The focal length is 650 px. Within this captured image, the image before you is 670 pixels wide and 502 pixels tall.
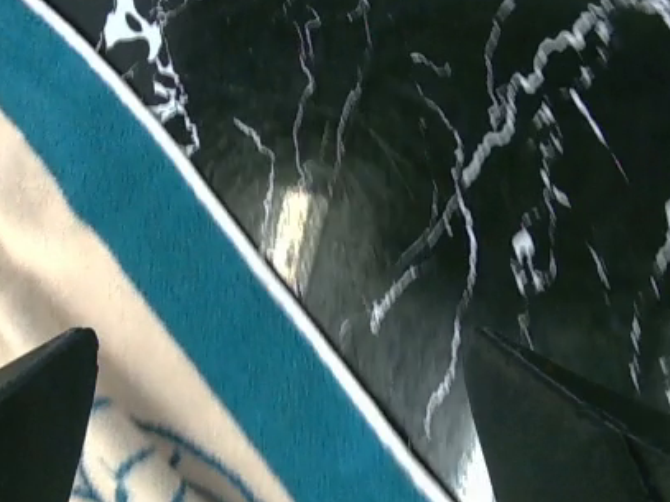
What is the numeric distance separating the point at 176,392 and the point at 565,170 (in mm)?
170

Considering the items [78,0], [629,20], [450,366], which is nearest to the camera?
[629,20]

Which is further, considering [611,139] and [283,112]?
[283,112]

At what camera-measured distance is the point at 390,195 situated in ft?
0.75

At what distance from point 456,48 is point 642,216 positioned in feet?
0.26

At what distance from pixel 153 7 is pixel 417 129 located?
0.11m

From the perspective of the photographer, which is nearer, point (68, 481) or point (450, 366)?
point (68, 481)

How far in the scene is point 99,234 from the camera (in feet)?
0.86

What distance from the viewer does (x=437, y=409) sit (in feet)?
0.77

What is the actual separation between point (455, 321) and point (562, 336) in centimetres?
3.5

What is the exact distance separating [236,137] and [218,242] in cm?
4.1

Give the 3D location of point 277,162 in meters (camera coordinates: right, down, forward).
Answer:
(-0.022, -0.033, 0.240)

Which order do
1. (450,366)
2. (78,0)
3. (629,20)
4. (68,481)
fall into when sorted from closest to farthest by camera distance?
(68,481), (629,20), (450,366), (78,0)

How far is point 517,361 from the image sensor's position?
0.12m

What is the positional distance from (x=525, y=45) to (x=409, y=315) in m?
0.10

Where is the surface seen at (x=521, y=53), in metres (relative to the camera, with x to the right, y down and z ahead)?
(0.059, -0.063, 0.210)

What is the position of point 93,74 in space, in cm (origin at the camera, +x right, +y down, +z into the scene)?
(-9.9, -7.2, 25.8)

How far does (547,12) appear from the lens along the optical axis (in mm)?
207

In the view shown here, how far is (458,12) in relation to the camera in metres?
0.21

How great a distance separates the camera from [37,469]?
109mm

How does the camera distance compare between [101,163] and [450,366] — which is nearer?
[450,366]

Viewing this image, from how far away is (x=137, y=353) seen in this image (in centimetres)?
26.6

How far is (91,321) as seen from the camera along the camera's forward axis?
270 millimetres
